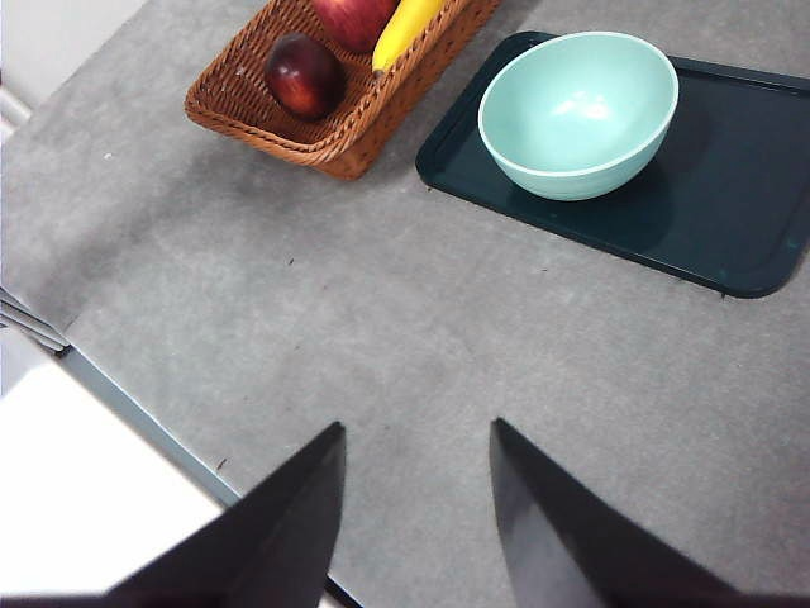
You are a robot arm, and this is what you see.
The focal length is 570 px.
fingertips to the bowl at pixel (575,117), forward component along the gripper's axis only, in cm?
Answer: 32.4 centimetres
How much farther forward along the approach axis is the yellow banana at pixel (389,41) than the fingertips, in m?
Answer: 0.395 metres
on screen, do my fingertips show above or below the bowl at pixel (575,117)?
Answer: below
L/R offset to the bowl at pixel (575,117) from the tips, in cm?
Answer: right 11.4 centimetres
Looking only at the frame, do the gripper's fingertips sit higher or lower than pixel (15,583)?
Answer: higher
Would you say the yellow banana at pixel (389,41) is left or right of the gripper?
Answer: left
